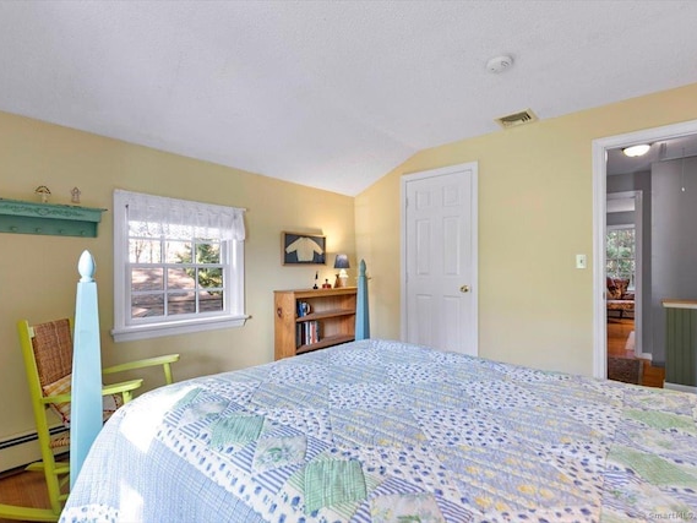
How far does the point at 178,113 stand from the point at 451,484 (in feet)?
8.49

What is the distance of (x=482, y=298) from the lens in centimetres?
327

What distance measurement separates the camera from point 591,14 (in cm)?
179

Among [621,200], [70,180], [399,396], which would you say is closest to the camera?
[399,396]

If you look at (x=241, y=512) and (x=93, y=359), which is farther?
(x=93, y=359)

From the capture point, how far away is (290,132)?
9.50ft

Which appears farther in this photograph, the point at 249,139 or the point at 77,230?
the point at 249,139

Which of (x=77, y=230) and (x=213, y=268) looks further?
(x=213, y=268)

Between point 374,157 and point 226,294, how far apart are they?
189 centimetres

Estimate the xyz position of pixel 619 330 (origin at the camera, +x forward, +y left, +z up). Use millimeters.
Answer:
(6064, -4547, -1149)

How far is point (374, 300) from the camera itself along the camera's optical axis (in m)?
4.10

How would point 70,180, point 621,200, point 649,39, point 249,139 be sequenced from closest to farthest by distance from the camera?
point 649,39, point 70,180, point 249,139, point 621,200

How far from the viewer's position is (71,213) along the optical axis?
230 centimetres

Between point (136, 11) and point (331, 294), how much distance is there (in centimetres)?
260

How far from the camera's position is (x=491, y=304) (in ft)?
10.5

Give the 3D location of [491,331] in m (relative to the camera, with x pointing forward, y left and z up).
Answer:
(3.20, -1.26, -0.61)

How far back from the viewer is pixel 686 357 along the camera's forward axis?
313 centimetres

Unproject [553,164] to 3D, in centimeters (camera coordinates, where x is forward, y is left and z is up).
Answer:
(289, -163, 77)

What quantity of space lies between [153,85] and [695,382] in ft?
15.4

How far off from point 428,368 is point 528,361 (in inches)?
71.7

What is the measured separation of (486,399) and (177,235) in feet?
8.49

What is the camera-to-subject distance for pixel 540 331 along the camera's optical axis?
116 inches

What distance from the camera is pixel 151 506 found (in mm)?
991
